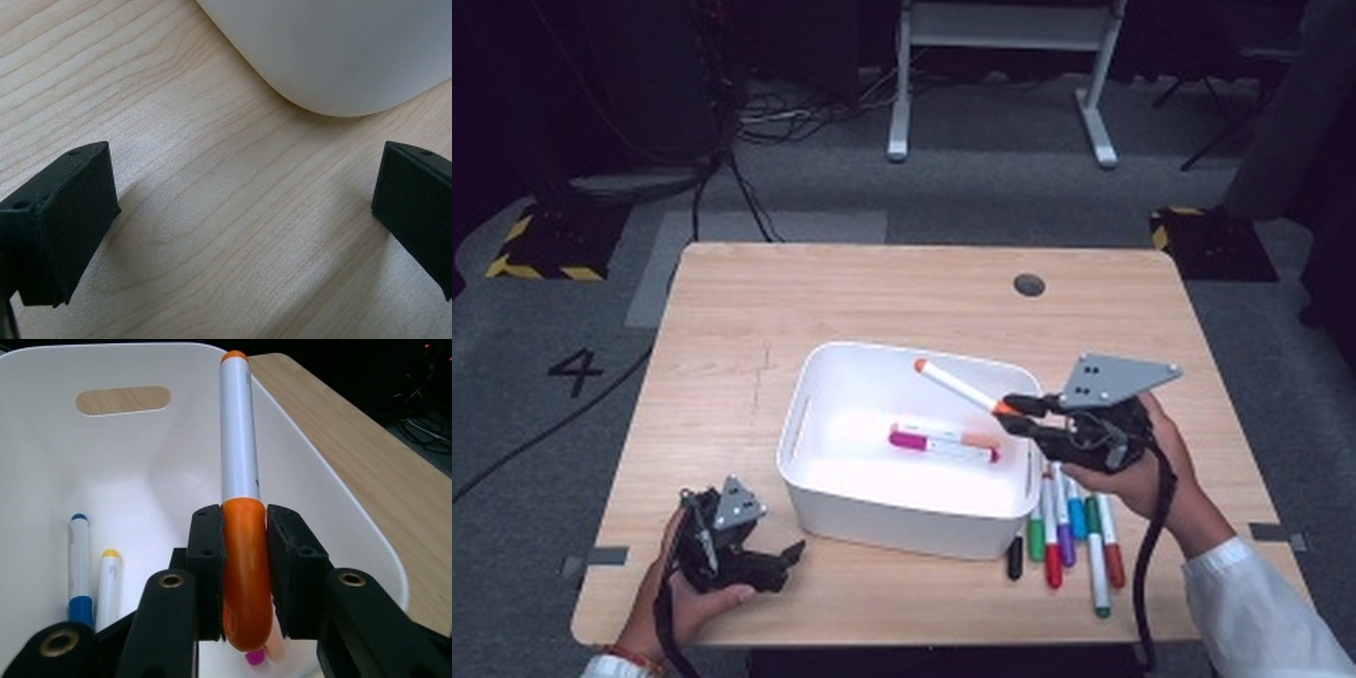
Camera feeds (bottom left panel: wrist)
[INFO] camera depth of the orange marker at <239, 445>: 12.0 cm.
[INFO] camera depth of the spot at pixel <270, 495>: 24.8 cm.
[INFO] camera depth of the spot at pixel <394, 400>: 161.5 cm.
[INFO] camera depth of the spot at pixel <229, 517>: 10.1 cm.
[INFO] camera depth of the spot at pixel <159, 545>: 29.3 cm.
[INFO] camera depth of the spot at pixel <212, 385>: 27.7 cm.
